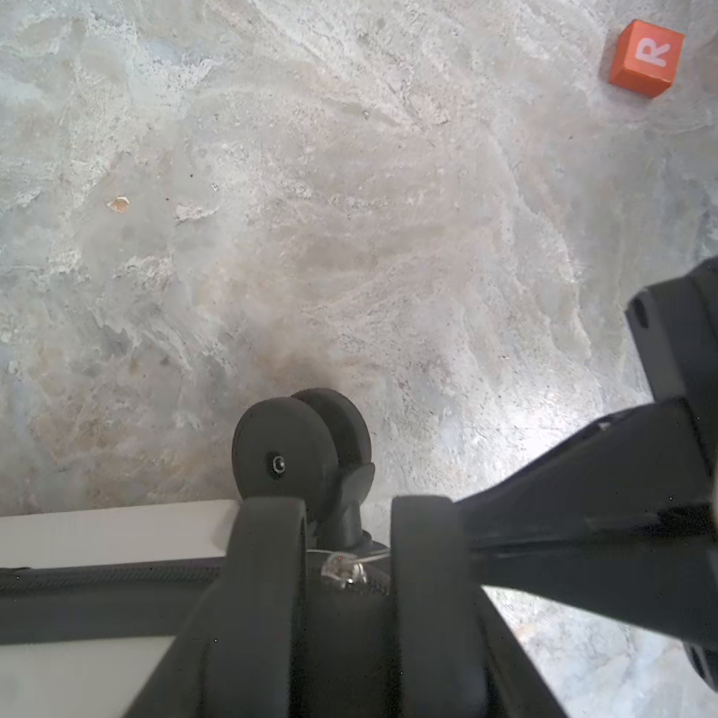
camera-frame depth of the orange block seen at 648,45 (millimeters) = 280
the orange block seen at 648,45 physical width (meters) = 0.035
